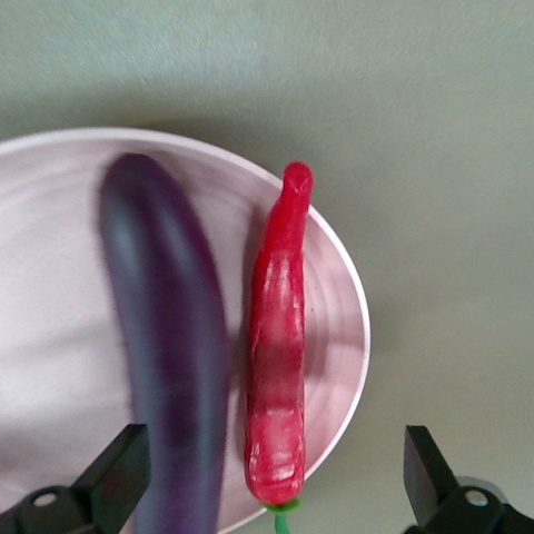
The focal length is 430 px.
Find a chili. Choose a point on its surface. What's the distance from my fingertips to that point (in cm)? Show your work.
Where the fingertips would meet: at (279, 434), depth ~ 16.4 cm
Chili: at (278, 345), depth ~ 17.8 cm
Ahead = object depth - fingertip depth = 17.8 - 16.4 = 1.4 cm
Right of the fingertips ~ -0.1 cm
Down from the fingertips ~ -3.2 cm
Total distance = sqrt(ahead**2 + right**2 + down**2) = sqrt(1.4**2 + (-0.1)**2 + (-3.2)**2) = 3.5 cm
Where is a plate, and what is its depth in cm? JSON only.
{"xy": [13, 334], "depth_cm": 17.0}
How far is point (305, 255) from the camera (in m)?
0.191
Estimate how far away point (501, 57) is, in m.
0.199
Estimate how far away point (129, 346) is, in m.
0.161
